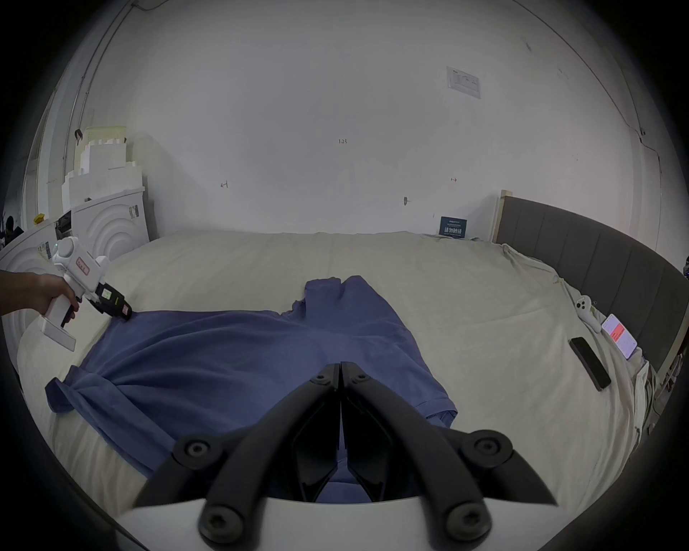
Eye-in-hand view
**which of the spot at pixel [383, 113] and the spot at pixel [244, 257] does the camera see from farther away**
The spot at pixel [383, 113] is deeper.

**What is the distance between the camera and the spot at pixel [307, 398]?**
It's roughly 7.1 centimeters from the lens.

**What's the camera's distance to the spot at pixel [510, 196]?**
Approximately 82.9 centimeters.

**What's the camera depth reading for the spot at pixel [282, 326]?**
Looks like 32.4 centimeters.

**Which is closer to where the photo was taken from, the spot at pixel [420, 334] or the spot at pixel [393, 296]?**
The spot at pixel [420, 334], I think.

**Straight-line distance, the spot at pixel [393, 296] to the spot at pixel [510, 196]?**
101.8 centimeters

